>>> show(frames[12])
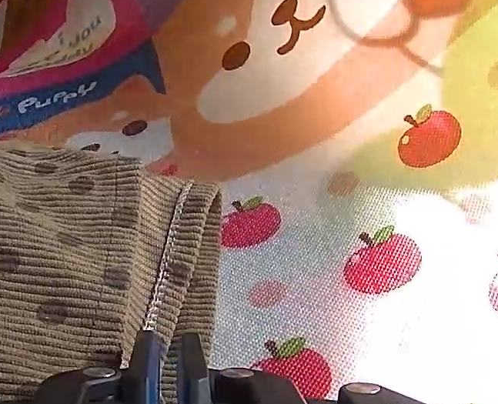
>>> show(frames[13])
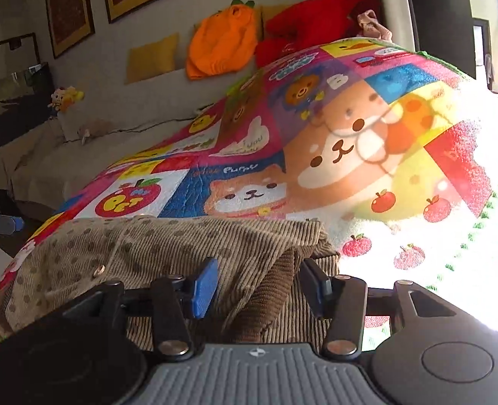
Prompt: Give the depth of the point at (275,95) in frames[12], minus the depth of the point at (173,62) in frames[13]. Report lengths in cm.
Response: -117.2 cm.

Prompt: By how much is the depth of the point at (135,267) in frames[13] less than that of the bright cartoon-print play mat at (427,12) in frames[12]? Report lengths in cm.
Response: 4.3 cm.

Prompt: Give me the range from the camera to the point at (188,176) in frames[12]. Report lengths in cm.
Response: About 29.3 cm.

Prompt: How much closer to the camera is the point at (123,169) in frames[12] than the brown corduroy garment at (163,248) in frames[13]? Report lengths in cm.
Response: 3.5 cm.

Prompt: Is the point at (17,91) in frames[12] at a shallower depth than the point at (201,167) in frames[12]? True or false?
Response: False.

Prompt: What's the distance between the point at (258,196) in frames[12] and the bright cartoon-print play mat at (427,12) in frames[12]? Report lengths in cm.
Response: About 12.7 cm.

